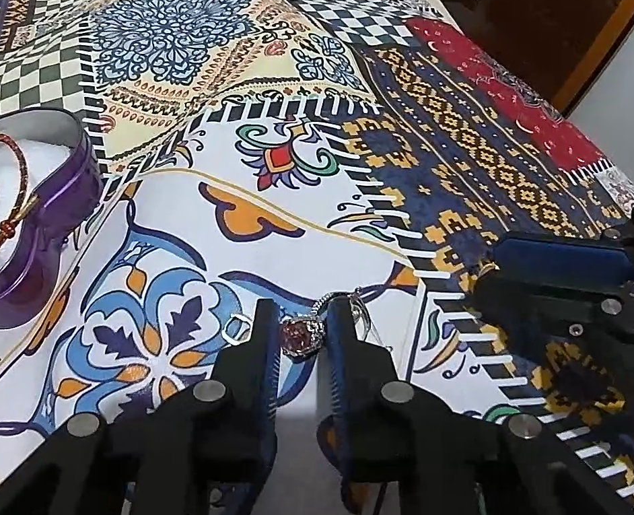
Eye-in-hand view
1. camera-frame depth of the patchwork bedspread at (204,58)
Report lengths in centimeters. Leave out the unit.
22.6
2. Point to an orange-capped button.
not found
